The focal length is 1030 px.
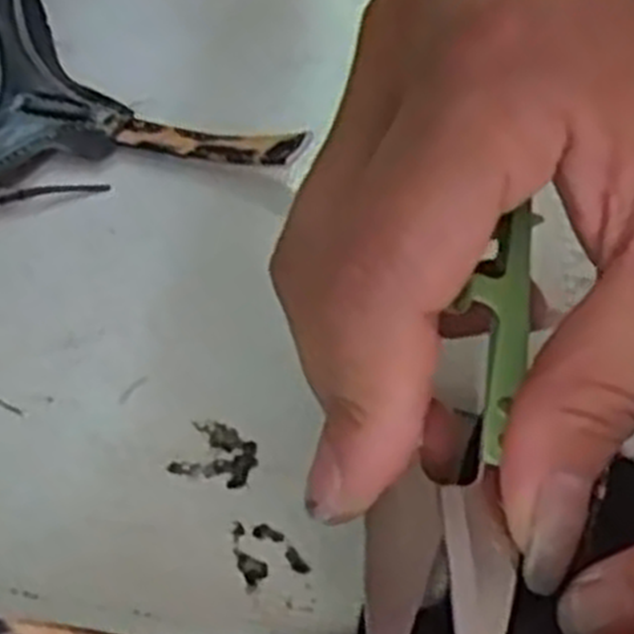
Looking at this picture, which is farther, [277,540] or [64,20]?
[64,20]

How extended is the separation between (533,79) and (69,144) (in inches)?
6.31

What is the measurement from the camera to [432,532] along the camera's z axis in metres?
0.170

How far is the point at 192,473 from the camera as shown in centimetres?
19.6

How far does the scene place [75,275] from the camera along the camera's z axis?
240 mm

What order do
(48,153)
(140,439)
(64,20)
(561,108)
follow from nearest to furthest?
(561,108)
(140,439)
(48,153)
(64,20)

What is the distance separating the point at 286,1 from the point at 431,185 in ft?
0.778

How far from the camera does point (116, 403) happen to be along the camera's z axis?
0.685 feet

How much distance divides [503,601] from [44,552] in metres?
0.080

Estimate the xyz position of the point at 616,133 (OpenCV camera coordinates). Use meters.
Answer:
(0.044, -0.027, 0.154)

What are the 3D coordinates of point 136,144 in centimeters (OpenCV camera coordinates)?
(-4.8, -4.6, 27.6)

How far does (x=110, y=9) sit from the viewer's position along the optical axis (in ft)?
1.131

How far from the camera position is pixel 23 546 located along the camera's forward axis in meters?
0.182

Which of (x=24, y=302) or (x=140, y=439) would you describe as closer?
(x=140, y=439)

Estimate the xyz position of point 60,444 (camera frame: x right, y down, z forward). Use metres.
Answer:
(-0.050, 0.025, 0.201)

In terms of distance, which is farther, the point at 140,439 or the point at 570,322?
the point at 140,439

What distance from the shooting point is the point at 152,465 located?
7.75 inches

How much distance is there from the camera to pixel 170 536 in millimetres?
185

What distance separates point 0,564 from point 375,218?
0.090 metres

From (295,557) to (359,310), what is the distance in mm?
54

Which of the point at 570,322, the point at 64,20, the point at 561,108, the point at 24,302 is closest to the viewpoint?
the point at 561,108

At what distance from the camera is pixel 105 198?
0.856 ft

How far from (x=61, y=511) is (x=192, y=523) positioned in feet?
0.080
